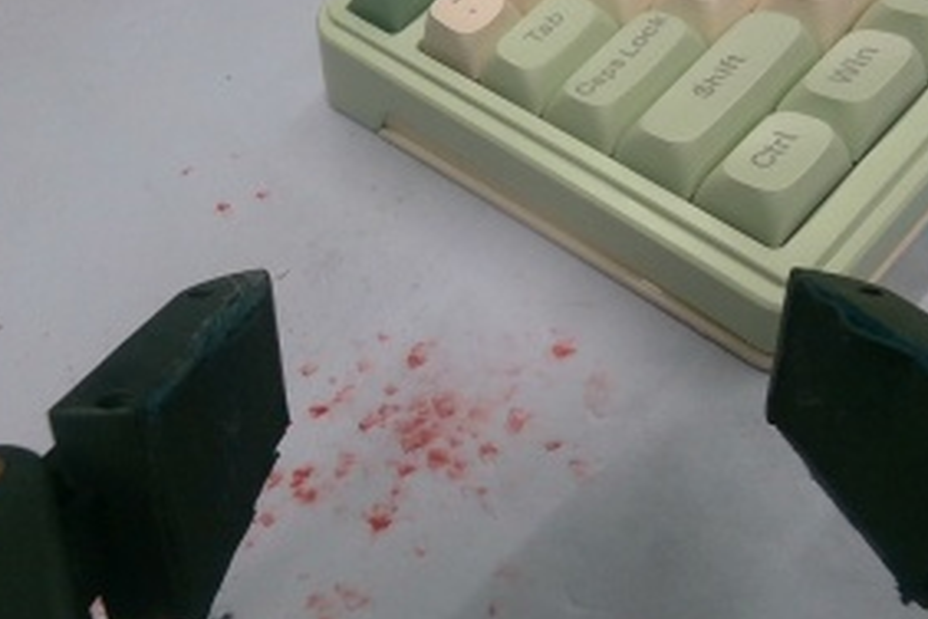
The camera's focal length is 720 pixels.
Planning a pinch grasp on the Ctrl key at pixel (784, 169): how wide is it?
Around 2.3 centimeters
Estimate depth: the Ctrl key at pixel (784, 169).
Around 12.0 centimeters
